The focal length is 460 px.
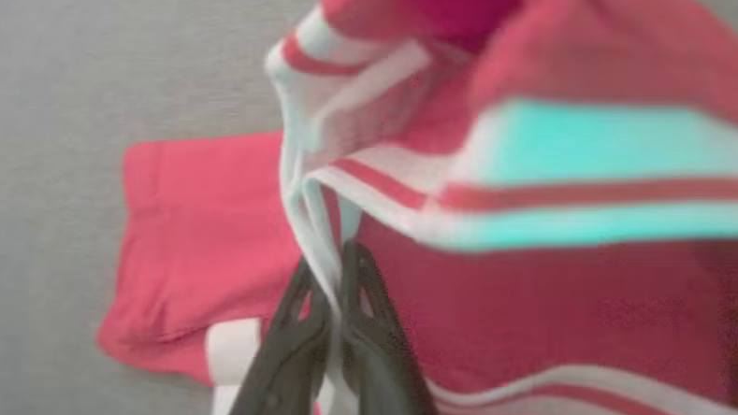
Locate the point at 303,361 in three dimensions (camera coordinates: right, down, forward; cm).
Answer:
(-1.1, 2.5, 7.5)

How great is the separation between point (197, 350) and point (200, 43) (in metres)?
0.182

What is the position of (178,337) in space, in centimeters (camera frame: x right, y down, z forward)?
(-9.4, 6.5, 21.9)

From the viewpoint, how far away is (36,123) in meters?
0.311

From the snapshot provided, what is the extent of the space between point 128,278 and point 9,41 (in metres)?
0.268

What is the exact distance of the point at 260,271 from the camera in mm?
204

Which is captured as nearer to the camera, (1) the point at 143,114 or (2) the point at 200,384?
(2) the point at 200,384

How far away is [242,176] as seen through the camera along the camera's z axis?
0.224 metres

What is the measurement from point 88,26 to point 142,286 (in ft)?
0.703

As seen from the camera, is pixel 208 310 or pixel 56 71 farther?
pixel 56 71

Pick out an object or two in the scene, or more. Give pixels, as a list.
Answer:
- garment (571,83)

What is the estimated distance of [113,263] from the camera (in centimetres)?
25.6

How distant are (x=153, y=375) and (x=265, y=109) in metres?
0.155

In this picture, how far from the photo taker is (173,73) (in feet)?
0.909

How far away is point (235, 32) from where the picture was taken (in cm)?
27.0

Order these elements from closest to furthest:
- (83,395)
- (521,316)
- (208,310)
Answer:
(521,316), (208,310), (83,395)

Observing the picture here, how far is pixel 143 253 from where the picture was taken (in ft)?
0.782

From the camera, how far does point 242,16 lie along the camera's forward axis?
272 millimetres
